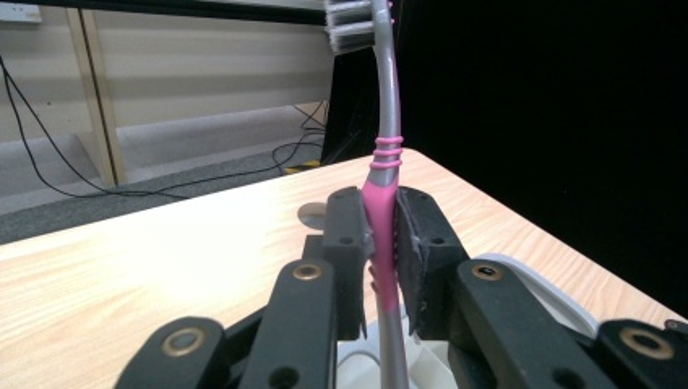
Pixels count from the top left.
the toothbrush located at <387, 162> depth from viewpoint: 9.6 cm
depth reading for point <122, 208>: 132.2 cm
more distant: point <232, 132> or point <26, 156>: Point <232, 132>
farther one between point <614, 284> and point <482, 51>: Point <482, 51>
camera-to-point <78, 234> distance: 30.6 cm
